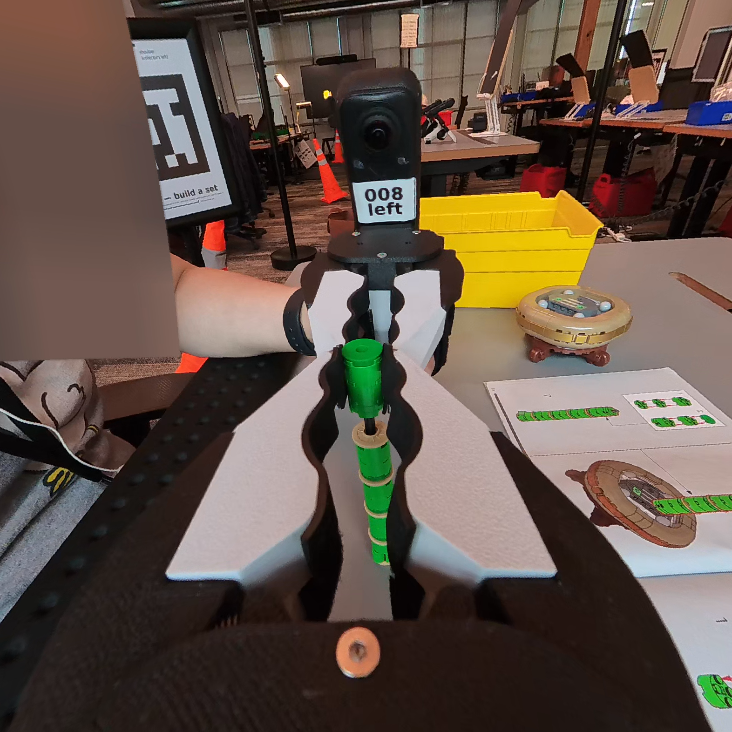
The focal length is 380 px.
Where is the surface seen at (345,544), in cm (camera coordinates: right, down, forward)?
(-1.3, 11.3, 23.2)

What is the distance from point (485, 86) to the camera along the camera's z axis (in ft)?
6.180

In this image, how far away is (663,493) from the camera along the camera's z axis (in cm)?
23.5

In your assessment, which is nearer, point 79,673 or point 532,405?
point 79,673

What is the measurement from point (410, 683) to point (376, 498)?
132 millimetres

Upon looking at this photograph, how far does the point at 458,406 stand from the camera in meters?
0.104

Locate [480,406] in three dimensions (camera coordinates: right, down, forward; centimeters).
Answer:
(10.4, 3.7, 33.6)

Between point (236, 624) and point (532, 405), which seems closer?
point (236, 624)

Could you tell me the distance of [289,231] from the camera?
2787 millimetres

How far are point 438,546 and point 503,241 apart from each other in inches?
17.45

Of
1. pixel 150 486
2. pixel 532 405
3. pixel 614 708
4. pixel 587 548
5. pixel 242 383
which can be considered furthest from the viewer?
pixel 242 383

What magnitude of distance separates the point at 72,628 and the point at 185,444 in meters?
0.261

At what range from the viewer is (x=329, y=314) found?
186 millimetres

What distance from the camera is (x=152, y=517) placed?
2.82 inches

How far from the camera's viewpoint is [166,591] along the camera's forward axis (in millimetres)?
59

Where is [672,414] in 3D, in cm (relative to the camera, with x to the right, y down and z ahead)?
(25.1, 4.0, 30.6)

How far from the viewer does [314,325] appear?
180 millimetres

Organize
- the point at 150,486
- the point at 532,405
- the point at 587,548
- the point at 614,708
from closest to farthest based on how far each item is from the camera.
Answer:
the point at 614,708 < the point at 587,548 < the point at 150,486 < the point at 532,405

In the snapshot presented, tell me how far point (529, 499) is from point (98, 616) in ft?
0.258

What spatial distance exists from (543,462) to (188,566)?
0.876 ft

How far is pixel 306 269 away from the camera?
9.11 inches

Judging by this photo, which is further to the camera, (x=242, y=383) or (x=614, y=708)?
(x=242, y=383)

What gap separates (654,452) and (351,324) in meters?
0.252
